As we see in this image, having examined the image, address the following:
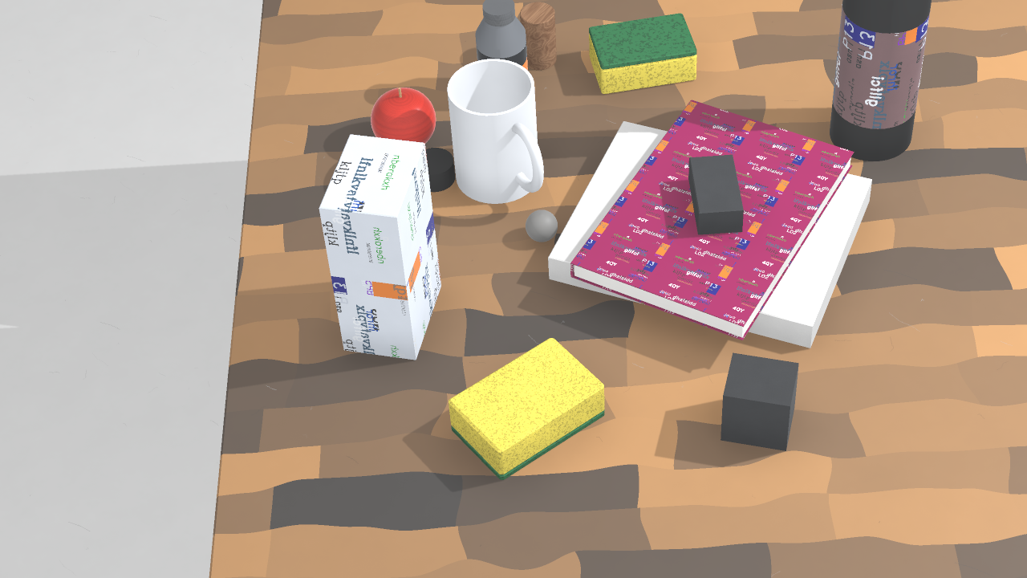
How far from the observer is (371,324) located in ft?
5.015

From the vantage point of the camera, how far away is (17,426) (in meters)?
2.513

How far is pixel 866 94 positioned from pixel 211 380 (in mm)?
1214

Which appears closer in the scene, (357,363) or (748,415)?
(748,415)

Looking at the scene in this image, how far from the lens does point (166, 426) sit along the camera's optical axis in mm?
2499

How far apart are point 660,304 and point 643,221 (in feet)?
0.291

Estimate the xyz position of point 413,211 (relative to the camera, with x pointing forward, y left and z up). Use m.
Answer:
(1.476, 0.081, 0.062)

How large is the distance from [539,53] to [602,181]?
0.200 metres

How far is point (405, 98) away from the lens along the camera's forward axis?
1698 mm

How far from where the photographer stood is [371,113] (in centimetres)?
171.1

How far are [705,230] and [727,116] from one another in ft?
0.511

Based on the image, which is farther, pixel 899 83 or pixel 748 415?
pixel 899 83

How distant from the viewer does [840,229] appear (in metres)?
1.592

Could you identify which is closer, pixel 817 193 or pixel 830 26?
pixel 817 193

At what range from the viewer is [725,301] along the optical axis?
1.516 m

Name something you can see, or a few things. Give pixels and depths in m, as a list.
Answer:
- sponge [643,53]: 1.755 m

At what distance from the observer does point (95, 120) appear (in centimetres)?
294.6

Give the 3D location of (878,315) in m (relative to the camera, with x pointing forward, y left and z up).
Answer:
(1.559, -0.311, -0.023)
